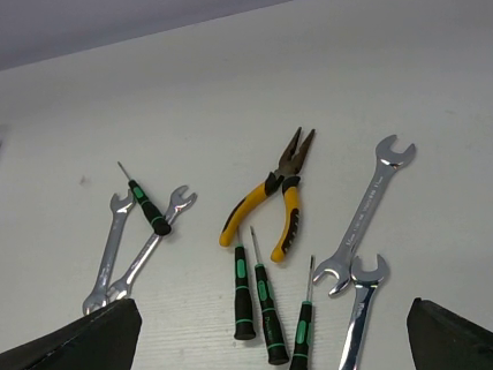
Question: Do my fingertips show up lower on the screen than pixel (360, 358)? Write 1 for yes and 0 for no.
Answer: 0

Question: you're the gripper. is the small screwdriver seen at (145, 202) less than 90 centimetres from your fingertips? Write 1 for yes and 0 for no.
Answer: 1

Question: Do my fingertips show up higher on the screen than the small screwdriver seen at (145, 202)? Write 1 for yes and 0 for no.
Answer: 0

